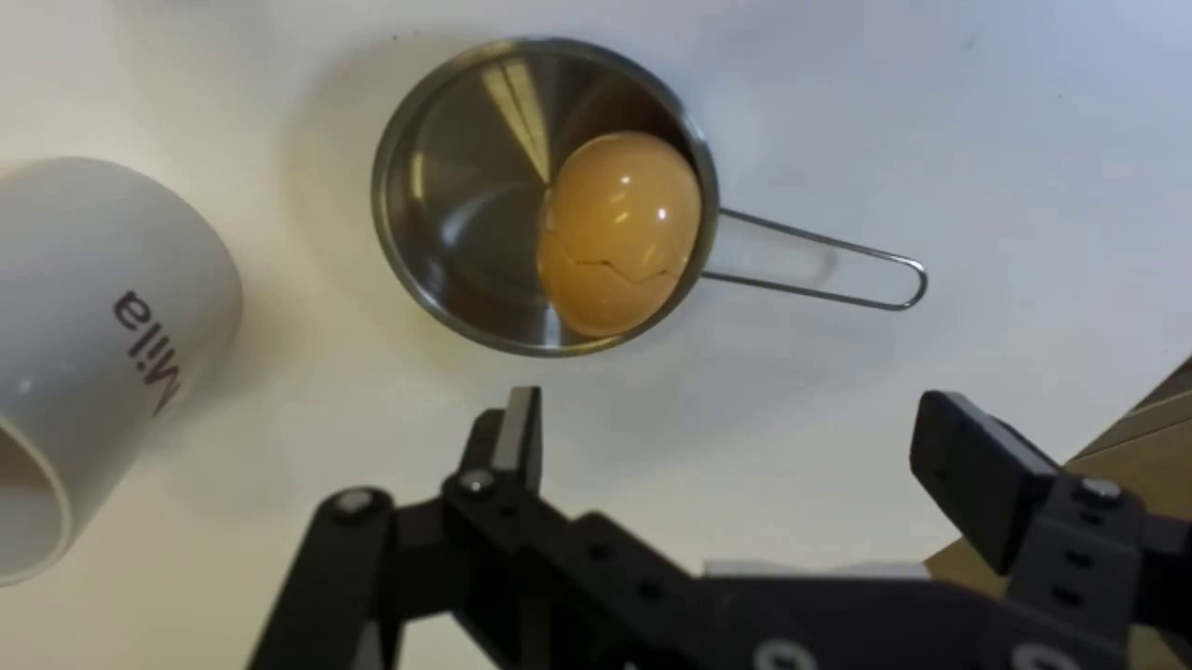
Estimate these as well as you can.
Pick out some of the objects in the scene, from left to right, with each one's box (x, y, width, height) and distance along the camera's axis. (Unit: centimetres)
- white mug: [0, 158, 242, 425]; 18.3 cm
- metal measuring cup: [372, 38, 556, 319]; 20.4 cm
- cracked brown egg: [536, 132, 165, 205]; 17.9 cm

